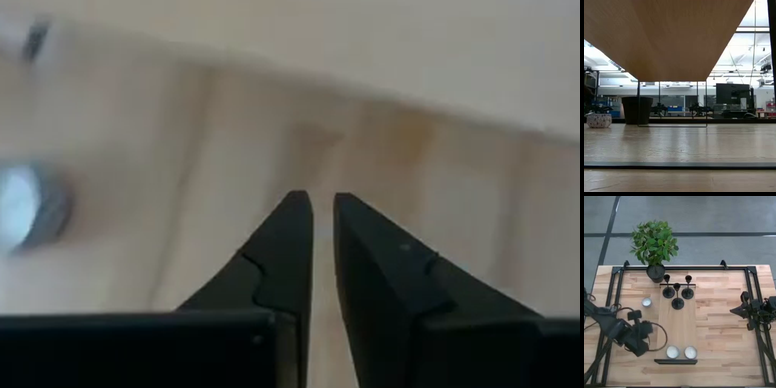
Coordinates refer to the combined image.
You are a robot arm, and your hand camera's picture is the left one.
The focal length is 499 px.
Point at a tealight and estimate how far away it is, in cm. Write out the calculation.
Pixel: (15, 203)
Opposite edges: (17, 162), (17, 253)
Apparent size = 253 − 162 = 91 px
Actual size ≈ 6.9 cm
Distance = focal length × actual size / apparent size = 499 × 6.9 / 91 = 37.8 cm
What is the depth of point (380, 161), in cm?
34.9
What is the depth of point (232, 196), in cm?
35.9
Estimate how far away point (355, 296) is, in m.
0.09
